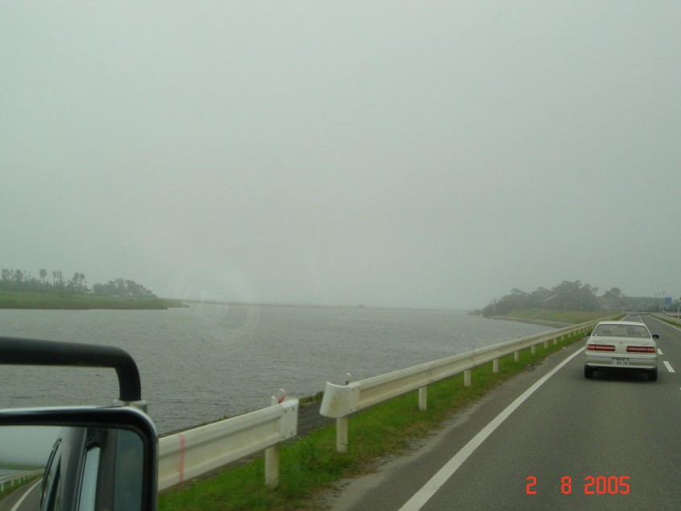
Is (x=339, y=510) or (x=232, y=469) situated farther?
(x=232, y=469)

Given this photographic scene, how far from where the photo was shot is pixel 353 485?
23.4 feet

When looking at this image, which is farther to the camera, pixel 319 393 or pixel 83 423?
pixel 319 393

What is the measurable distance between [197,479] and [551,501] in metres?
4.26

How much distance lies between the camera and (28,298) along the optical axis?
51.2 feet

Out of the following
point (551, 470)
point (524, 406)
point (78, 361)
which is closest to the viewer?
point (78, 361)

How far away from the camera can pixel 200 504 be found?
6.22 metres

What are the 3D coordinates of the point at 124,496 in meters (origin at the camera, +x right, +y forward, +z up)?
(-0.65, 2.05, -0.72)

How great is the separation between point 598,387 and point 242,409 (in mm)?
9173

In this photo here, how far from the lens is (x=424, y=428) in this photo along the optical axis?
10.4 metres

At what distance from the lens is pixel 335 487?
7.06 m

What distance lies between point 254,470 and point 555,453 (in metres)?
3.77

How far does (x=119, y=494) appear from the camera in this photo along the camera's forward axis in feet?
6.67

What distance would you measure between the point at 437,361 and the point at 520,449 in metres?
3.42

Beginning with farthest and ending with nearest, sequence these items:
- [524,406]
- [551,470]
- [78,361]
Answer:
[524,406], [551,470], [78,361]

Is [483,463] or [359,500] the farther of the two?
[483,463]

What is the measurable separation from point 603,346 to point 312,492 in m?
12.3

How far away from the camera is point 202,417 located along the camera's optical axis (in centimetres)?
1732

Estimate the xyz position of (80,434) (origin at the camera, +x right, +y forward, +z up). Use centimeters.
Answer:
(-76, 199, -52)

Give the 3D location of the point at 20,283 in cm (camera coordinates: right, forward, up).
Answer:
(-731, 1556, -65)

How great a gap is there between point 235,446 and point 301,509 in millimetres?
1005

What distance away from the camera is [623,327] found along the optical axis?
17.8 metres

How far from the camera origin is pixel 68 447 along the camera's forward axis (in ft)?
6.42
